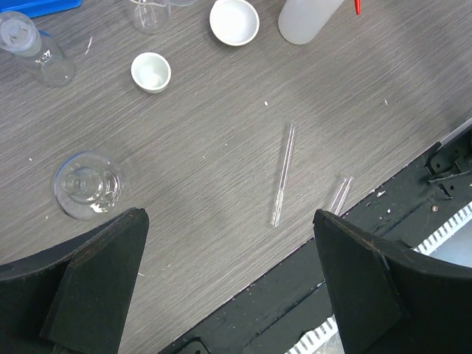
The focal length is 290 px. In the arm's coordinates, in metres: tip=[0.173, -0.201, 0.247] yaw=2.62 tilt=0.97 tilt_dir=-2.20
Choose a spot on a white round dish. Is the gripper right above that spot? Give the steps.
White round dish: pixel (233, 18)
Spot straight below the gripper: (203, 207)
Gap right in the image ~ 0.036 m
Gap up in the image ~ 0.251 m
Image right, in the arm's axes = (cos(yaw), sin(yaw)) = (cos(2.62), sin(2.62)) = (-0.867, 0.498)
Image up, in the arm's axes = (-sin(yaw), cos(yaw)) = (-0.498, -0.867)
Move = gap right * image right + gap up * image up = 0.036 * (-0.867, 0.498) + 0.251 * (-0.498, -0.867) = (-0.156, -0.200) m
Goal = tip + move = (0.173, -0.201) + (-0.156, -0.200) = (0.017, -0.401) m
Length of the move = sqrt((-0.156)**2 + (-0.200)**2) = 0.254 m
Lined up (within 0.02 m)? 0.254 >= 0.02, so no
